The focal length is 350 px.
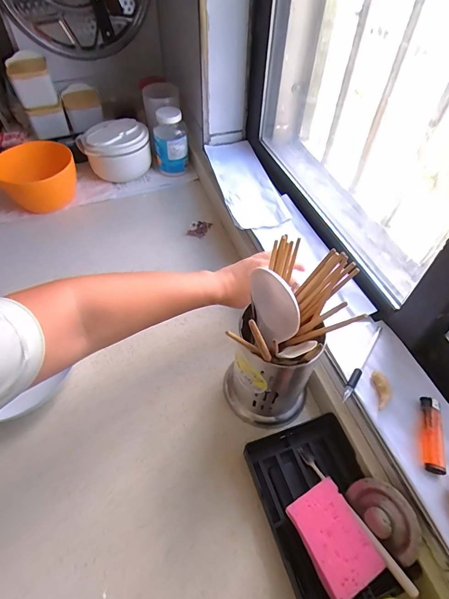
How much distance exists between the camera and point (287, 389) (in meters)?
0.42

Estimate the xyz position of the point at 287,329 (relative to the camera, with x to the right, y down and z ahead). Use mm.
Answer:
(68, 33, 376)

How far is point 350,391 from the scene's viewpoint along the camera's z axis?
1.386 ft

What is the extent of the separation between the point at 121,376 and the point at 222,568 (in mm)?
279

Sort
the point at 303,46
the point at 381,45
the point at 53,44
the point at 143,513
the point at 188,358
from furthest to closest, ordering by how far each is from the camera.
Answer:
1. the point at 53,44
2. the point at 303,46
3. the point at 381,45
4. the point at 188,358
5. the point at 143,513

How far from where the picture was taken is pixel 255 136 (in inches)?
30.78

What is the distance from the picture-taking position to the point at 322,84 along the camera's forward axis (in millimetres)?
790

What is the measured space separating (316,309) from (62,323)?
10.39 inches

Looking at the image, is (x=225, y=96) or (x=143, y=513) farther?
(x=225, y=96)

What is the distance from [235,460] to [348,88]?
27.79 inches

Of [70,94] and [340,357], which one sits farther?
[70,94]

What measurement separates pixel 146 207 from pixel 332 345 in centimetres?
56.4

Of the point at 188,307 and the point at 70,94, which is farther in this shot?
the point at 70,94

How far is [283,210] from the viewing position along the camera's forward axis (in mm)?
637

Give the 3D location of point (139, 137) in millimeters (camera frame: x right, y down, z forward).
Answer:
(-188, -360, 770)

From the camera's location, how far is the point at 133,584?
1.264ft

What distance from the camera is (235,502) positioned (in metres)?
0.43

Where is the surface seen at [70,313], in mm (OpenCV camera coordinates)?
(-135, 12, 303)

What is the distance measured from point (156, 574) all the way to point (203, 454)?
0.14m

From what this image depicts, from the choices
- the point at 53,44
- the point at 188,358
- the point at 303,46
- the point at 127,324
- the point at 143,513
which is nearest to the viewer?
the point at 127,324

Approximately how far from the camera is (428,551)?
0.36 metres

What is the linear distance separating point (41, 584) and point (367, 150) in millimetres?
809

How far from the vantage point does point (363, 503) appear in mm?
404
